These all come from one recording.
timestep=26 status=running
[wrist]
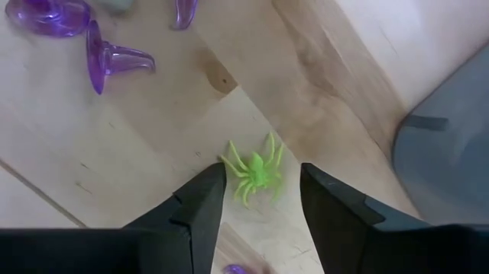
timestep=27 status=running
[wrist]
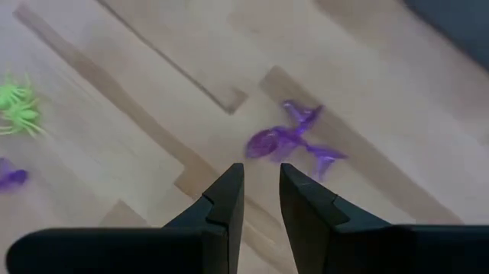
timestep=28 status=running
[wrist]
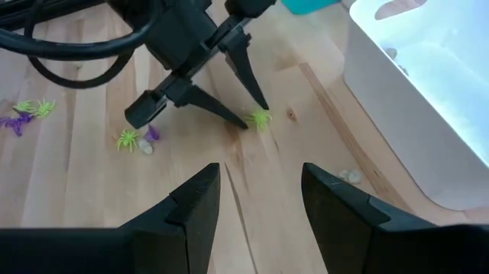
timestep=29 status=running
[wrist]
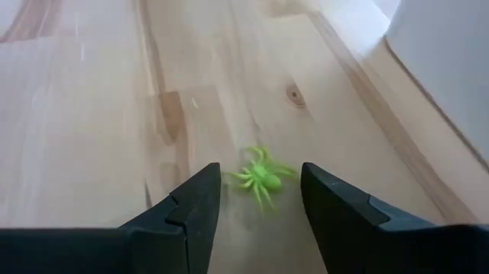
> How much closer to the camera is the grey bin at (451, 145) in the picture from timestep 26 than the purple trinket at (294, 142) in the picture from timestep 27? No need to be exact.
6 centimetres
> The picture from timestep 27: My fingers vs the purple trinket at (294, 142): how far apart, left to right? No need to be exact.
right: 2 centimetres
